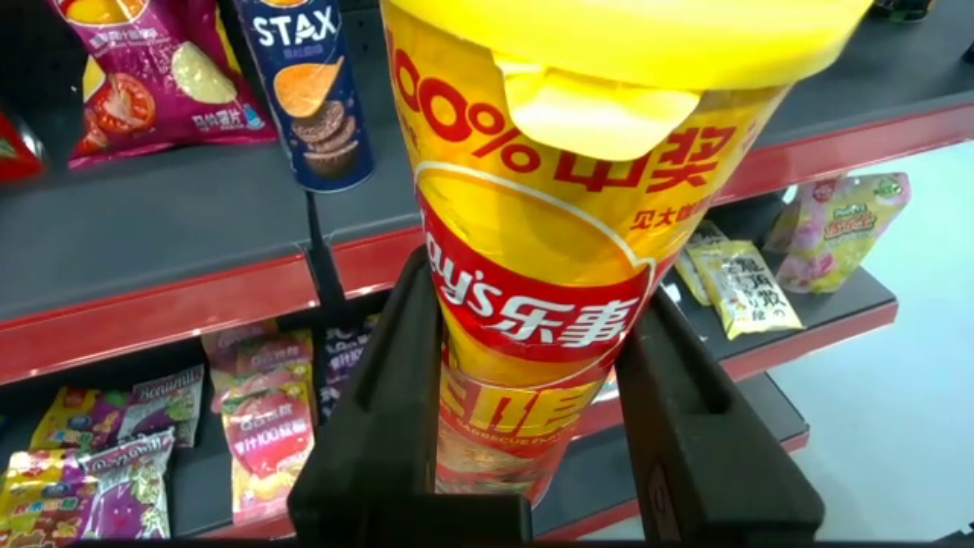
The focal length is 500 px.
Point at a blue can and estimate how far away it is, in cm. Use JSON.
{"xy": [292, 28], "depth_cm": 30.2}
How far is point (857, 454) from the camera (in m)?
1.194
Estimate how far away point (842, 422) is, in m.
1.240
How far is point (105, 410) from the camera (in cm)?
73.0
